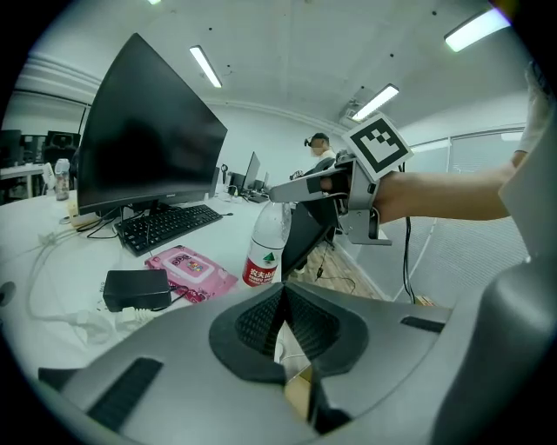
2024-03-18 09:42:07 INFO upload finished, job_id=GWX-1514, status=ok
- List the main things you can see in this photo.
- Monitors, keyboard, bottle, pink packet, black box, cables, gripper, people, ceiling lights
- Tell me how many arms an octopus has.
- An octopus has eight arms.
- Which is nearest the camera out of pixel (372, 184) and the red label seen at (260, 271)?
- Pixel (372, 184)
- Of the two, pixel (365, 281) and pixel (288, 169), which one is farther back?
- Pixel (288, 169)
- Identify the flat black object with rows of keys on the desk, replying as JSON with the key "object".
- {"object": "keyboard"}
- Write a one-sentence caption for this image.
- A wide-angle view from a gripper in a bright office, with a desk of computer equipment and an outstretched arm wearing a device.
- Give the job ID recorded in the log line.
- GWX-1514
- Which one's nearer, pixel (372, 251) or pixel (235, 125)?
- Pixel (372, 251)
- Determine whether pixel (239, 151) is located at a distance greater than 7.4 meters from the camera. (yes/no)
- No
